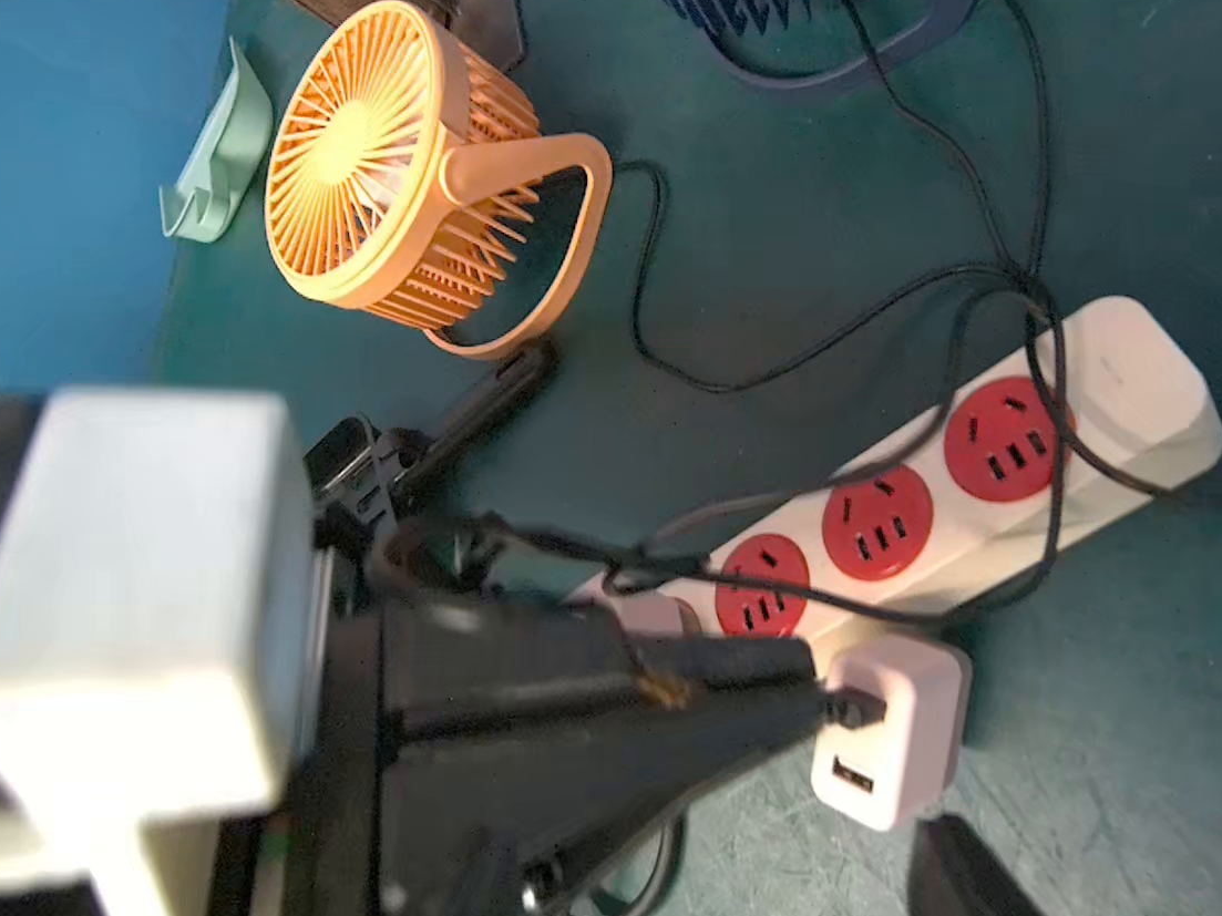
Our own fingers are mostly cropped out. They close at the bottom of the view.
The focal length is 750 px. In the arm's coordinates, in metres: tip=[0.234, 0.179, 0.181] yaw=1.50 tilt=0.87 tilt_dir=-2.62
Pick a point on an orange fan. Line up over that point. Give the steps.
Orange fan: pixel (416, 160)
Going straight down, the gripper lands at: (1011, 739)
Gap right in the image ≈ -0.197 m
Gap up in the image ≈ 0.208 m
Image right, in the arm's axes = (cos(yaw), sin(yaw)) = (cos(1.50), sin(1.50)) = (0.071, 0.997)
Image up, in the arm's axes = (-sin(yaw), cos(yaw)) = (-0.997, 0.071)
Move = gap right * image right + gap up * image up = -0.197 * (0.071, 0.997) + 0.208 * (-0.997, 0.071) = (-0.221, -0.182) m
New position = tip + move = (0.234, 0.179) + (-0.221, -0.182) = (0.013, -0.003) m
Length of the move = sqrt((-0.221)^2 + (-0.182)^2) = 0.286 m
Lined up to begin with (within 0.02 m)? 0.286 >= 0.02, so no
